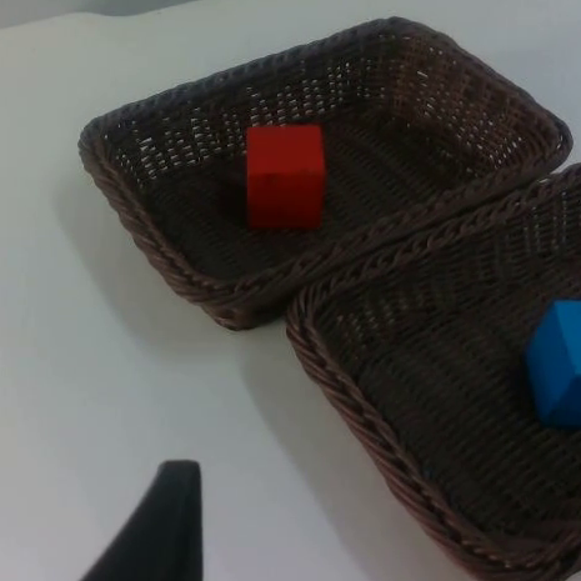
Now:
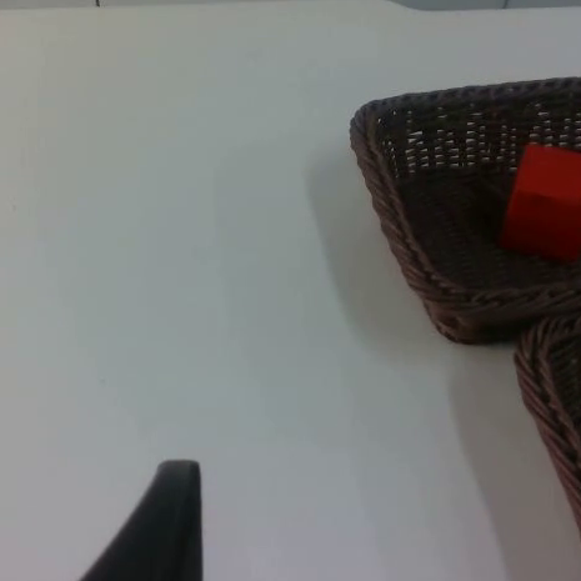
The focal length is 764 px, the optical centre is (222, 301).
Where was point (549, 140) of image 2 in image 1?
[268, 118]
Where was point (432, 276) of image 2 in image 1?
[194, 278]
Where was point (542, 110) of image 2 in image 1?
[254, 92]
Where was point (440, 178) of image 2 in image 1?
[182, 177]
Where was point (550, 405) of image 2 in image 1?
[327, 368]
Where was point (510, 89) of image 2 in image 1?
[220, 79]
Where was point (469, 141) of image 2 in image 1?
[197, 137]
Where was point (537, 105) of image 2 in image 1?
[249, 88]
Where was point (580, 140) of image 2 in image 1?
[296, 111]
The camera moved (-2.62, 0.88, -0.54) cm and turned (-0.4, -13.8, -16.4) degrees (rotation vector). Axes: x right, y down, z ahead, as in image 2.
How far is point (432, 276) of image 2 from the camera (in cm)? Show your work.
Same point in image 1: (194, 278)
Lens distortion: small
Corrected for the turn = (194, 278) rotated by (0.4, 13.8, 16.4) degrees = (386, 292)
Parallax in x = 386 - 432 = -46 px
Pixels from centre = 386 - 222 = 164 px
Depth = (focal length · move right - pixels from centre · move ahead) / parallax = (764 · (-2.62) - 164 · (-0.54)) / (-46) = (-2001.68 - (-88.56)) / (-46) = -1913.12 / (-46) = 41.6 cm
